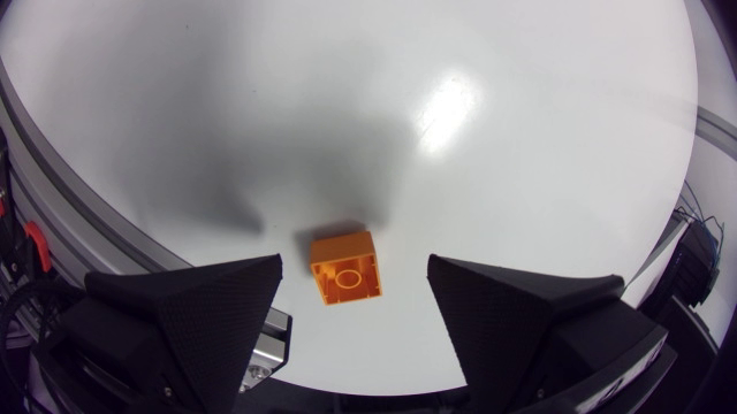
The camera is separated from the spot at (282, 17) by 0.10 meters.
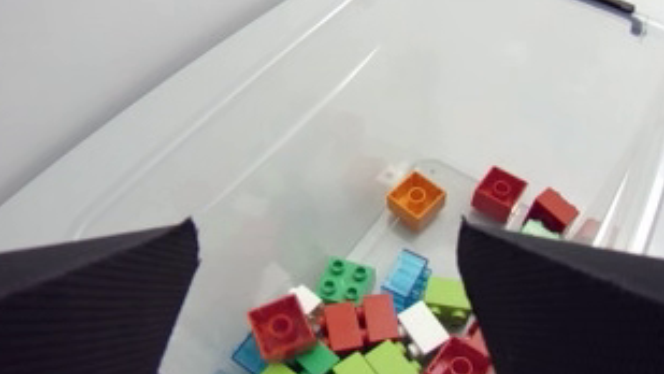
The camera is separated from the bricks @ (357, 349) by 0.29 meters.
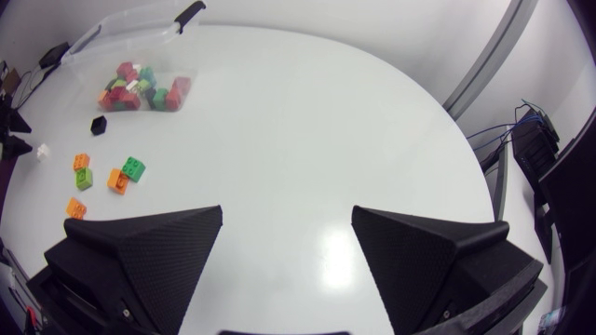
The camera is separated from the spot at (375, 102) by 0.47 meters.
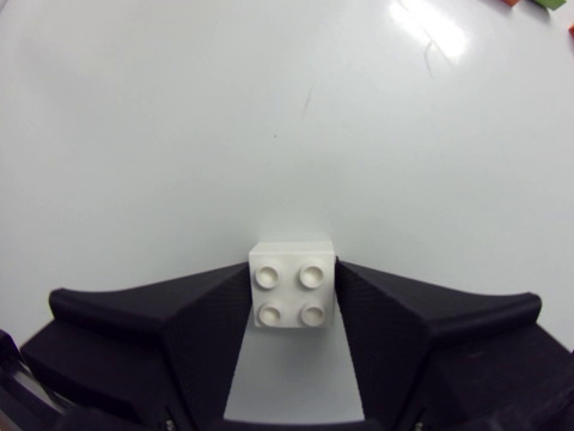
The camera is separated from the white brick @ (295, 295) by 0.10 meters.
